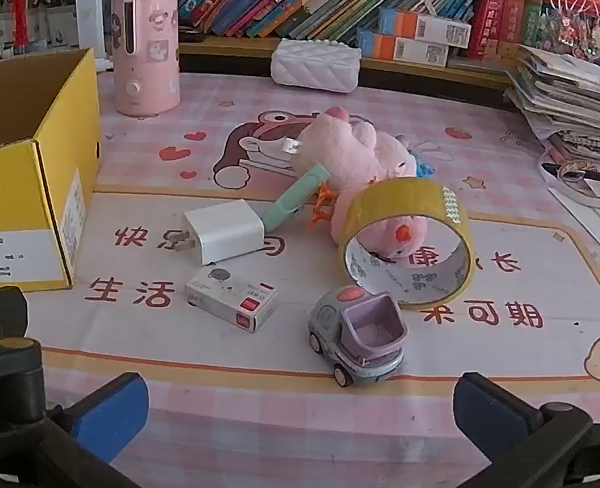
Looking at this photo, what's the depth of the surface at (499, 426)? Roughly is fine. 10 cm
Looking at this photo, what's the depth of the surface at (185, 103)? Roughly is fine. 61 cm
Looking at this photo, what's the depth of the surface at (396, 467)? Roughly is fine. 26 cm
